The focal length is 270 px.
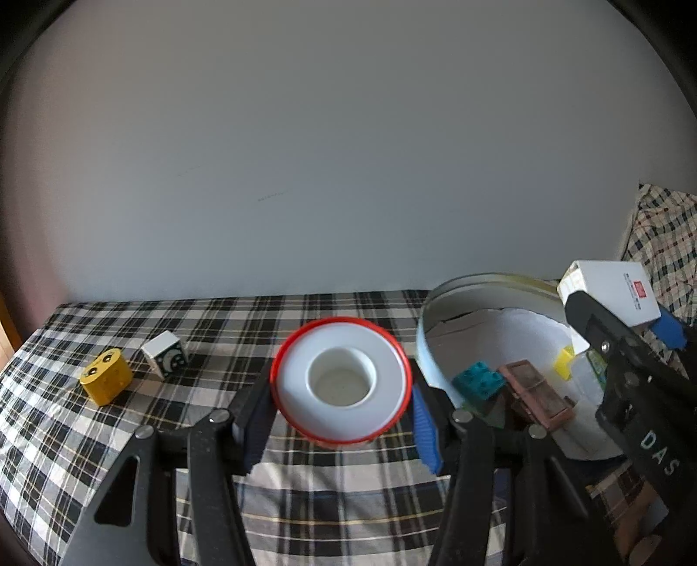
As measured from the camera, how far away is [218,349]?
0.270 meters

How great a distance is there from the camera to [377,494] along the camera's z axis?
0.139 metres

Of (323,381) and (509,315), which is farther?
(509,315)

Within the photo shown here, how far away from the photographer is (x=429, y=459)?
69 mm

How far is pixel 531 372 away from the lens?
0.580 ft

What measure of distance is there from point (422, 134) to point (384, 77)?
0.091 m

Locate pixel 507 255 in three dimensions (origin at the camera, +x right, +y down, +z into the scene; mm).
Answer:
(276, -71, 376)

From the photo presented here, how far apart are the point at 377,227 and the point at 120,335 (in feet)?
1.287

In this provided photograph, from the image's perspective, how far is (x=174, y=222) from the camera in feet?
1.037

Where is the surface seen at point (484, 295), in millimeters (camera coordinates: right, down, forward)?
(177, -3, 294)

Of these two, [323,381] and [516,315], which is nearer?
[323,381]

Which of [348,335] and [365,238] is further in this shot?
[365,238]

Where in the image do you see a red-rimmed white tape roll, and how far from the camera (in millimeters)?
[341,381], 103 millimeters

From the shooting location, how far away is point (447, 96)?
0.255 metres

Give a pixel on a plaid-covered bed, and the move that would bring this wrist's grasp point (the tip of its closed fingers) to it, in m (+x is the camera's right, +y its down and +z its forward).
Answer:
(305, 314), offset (-0.044, -0.014, 0.203)

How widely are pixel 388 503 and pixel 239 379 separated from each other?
171 mm

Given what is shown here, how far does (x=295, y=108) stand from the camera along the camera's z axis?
0.261m

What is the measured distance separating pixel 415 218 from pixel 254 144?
0.765ft

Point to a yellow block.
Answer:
(106,381)

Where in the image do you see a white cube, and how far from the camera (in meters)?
(166, 355), 0.220 meters

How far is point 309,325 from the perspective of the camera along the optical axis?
111 mm

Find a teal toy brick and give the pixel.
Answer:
(479, 379)
